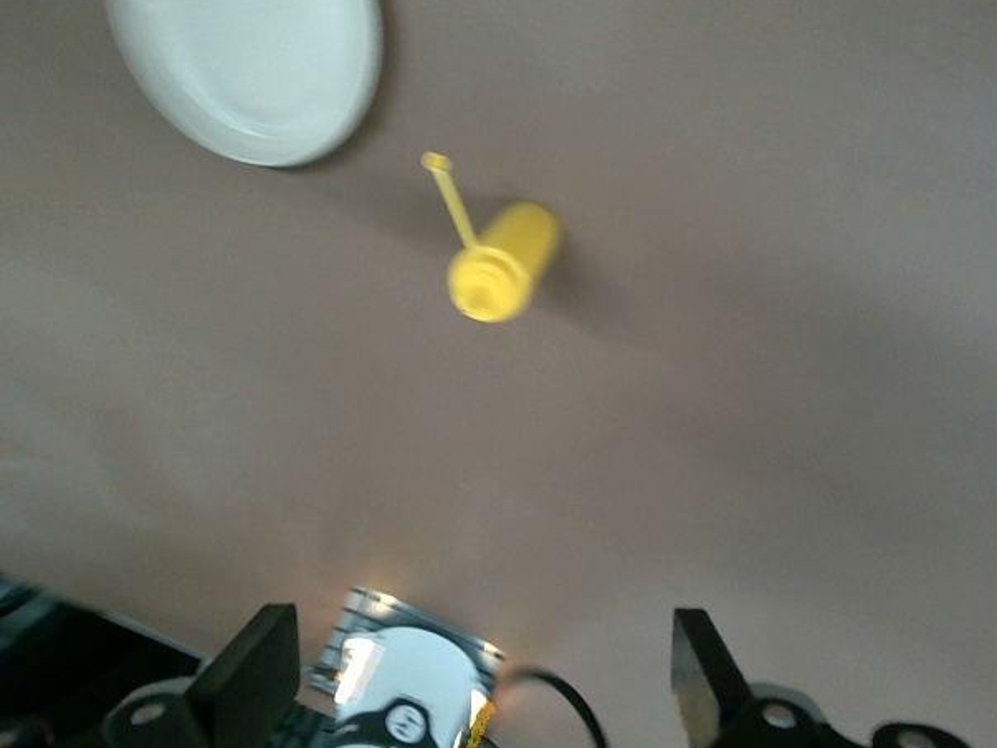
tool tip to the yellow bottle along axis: 23 cm
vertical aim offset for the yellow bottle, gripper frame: up: 10 cm
